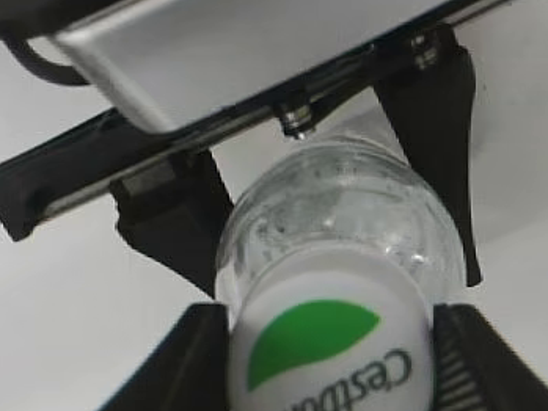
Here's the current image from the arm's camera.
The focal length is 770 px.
What distance is the white cap at pixel (328, 386) from the camera at (cm)? Just the number. -> 11
Point (203, 360) — depth (cm)? Just the number. -> 10
In this image, is point (18, 206) over 50cm away from the camera? (Y/N) -> N
I need to know which of point (460, 54) and point (437, 330) is farther from the camera. -> point (460, 54)
Give the 3D distance separating point (203, 360) and the white cap at pixel (328, 386). Use cm. Just the number. -> 2
